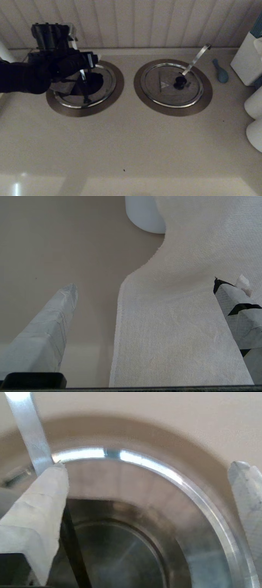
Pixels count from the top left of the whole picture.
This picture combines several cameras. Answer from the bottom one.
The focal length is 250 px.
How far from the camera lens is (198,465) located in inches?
8.89

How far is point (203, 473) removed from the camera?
0.731ft

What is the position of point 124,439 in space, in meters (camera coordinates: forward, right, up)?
(0.229, -0.006, 0.047)

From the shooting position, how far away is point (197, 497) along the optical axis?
0.21 m

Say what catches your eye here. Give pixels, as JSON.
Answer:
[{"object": "steel bowl", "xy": [119, 561]}]

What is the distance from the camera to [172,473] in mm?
217

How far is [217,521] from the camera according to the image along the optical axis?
0.21m

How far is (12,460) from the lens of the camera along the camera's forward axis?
215mm

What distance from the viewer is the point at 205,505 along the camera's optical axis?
0.21 metres

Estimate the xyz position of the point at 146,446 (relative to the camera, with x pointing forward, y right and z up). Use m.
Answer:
(0.226, 0.014, 0.041)

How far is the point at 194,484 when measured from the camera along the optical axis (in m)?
0.21
